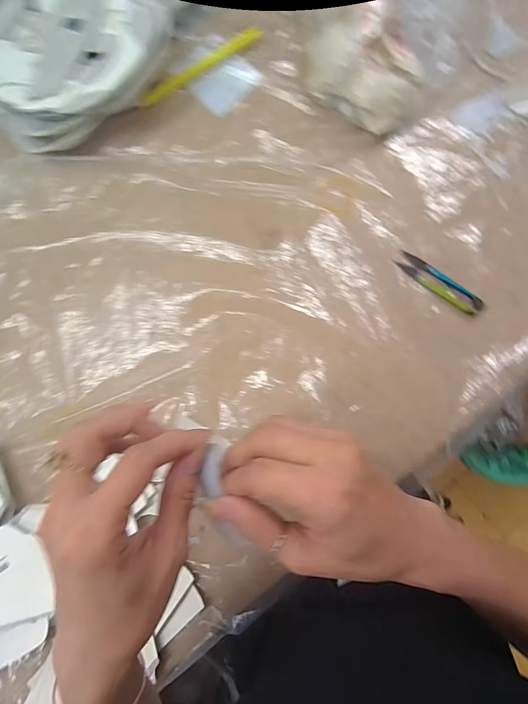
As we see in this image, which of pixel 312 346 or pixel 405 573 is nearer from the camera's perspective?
pixel 405 573

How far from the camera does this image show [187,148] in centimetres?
39.9

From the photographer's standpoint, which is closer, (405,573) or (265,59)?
(405,573)

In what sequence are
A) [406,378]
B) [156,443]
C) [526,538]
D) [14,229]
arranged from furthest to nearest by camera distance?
1. [526,538]
2. [14,229]
3. [406,378]
4. [156,443]

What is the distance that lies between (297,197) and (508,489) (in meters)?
1.053

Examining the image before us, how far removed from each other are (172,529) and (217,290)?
0.834 feet

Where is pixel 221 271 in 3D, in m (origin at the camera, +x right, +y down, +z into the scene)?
(-0.047, -0.088, 0.389)

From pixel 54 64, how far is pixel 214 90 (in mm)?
179

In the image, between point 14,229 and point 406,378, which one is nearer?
point 406,378

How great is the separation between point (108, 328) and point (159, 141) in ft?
0.715

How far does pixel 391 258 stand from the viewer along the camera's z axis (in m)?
0.371

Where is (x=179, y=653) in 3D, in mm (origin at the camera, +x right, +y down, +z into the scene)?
(-83, 295, 349)

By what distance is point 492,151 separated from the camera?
0.378 m

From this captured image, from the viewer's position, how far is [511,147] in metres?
0.377

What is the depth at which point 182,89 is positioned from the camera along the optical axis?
1.336 ft

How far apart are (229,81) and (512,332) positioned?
40.9cm

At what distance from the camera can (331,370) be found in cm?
36.9

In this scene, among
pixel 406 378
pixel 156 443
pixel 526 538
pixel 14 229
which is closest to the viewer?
pixel 156 443

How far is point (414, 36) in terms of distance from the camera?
362mm

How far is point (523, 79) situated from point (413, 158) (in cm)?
13.6

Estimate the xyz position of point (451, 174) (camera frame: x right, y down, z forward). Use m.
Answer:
(0.199, -0.188, 0.378)

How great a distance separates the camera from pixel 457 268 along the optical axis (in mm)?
366

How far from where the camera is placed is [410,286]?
14.50 inches
